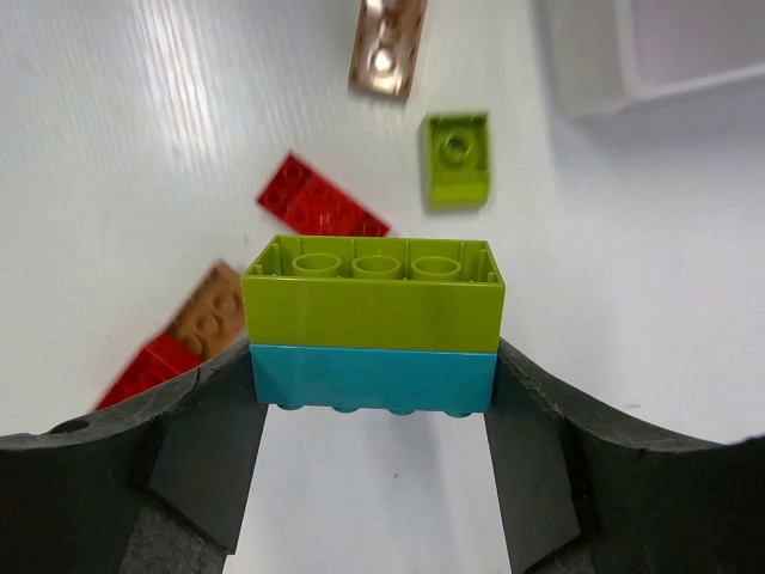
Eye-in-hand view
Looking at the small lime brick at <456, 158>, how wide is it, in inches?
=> Roughly 1.3 inches.
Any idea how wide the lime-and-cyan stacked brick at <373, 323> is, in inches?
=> Roughly 2.5 inches.
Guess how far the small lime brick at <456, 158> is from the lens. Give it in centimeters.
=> Roughly 23.6 centimeters.
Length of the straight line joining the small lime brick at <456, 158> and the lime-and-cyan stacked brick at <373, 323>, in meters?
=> Roughly 0.146 meters.
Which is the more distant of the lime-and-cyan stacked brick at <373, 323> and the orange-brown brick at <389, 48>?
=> The orange-brown brick.
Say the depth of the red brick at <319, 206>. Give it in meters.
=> Roughly 0.232 meters.
